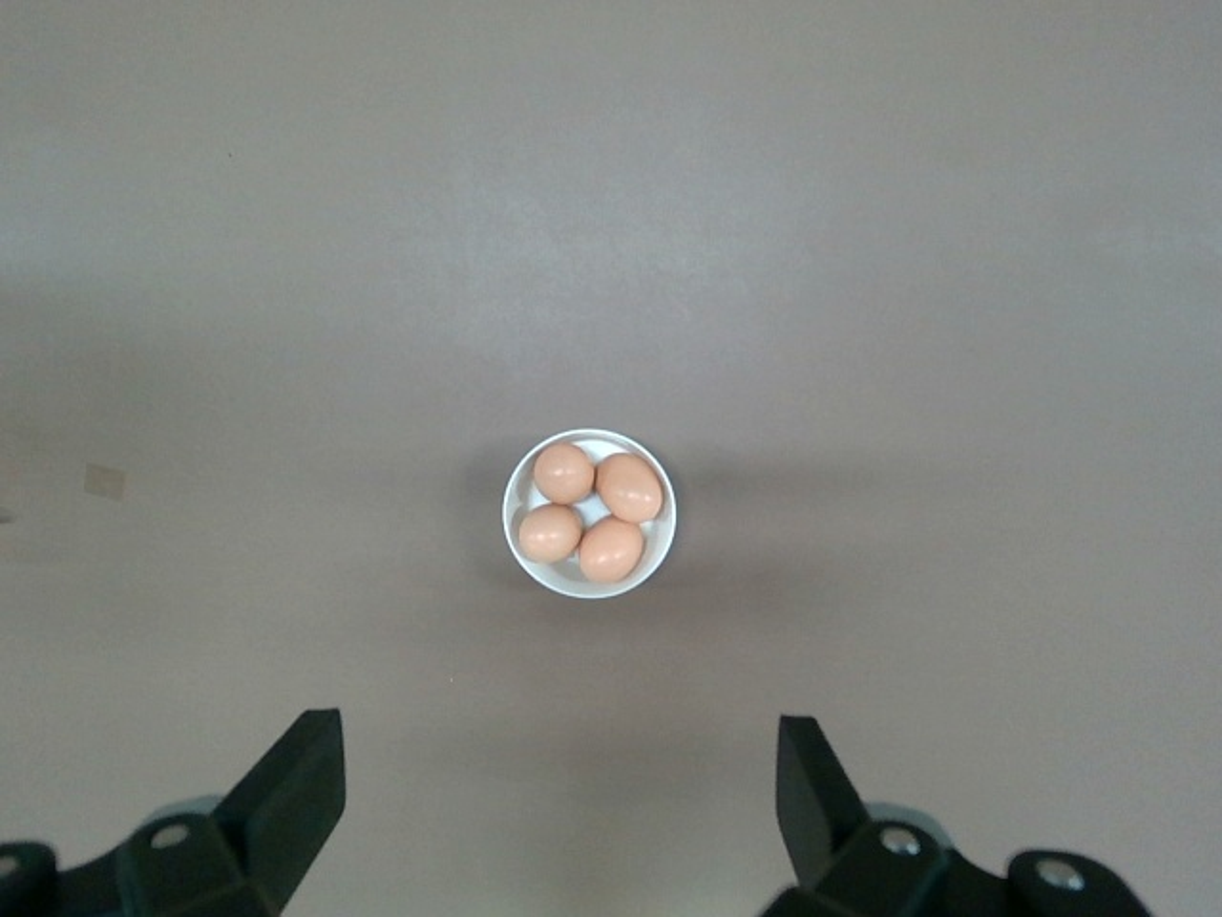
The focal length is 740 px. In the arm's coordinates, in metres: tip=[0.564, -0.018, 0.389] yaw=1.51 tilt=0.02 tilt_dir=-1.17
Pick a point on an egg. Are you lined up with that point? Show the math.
Egg: pixel (631, 488)
Spot straight below the gripper: (605, 484)
Offset right in the picture ≈ 0.018 m
Offset up in the picture ≈ -0.002 m
Picture right, in the arm's axes = (cos(yaw), sin(yaw)) = (cos(1.51), sin(1.51)) = (0.061, 0.998)
Picture up, in the arm's axes = (-sin(yaw), cos(yaw)) = (-0.998, 0.061)
Move = offset right × picture right + offset up × picture up = 0.018 × (0.061, 0.998) + (-0.002) × (-0.998, 0.061) = (0.003, 0.018) m
Goal = tip + move = (0.564, -0.018) + (0.003, 0.018) = (0.567, 0.000) m
Length of the move = √(0.003² + 0.018²) = 0.018 m
Lined up (within 0.02 m)? 0.018 < 0.02, so yes
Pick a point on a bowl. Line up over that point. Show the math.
Bowl: pixel (562, 577)
Spot straight below the gripper: (605, 484)
Offset right in the picture ≈ -0.031 m
Offset up in the picture ≈ -0.067 m
Picture right, in the arm's axes = (cos(yaw), sin(yaw)) = (cos(1.51), sin(1.51)) = (0.061, 0.998)
Picture up, in the arm's axes = (-sin(yaw), cos(yaw)) = (-0.998, 0.061)
Move = offset right × picture right + offset up × picture up = -0.031 × (0.061, 0.998) + (-0.067) × (-0.998, 0.061) = (0.065, -0.035) m
Goal = tip + move = (0.564, -0.018) + (0.065, -0.035) = (0.629, -0.053) m
Length of the move = √(0.065² + (-0.035)²) = 0.074 m
Lined up before the move (within 0.02 m)? 0.074 ≥ 0.02, so no
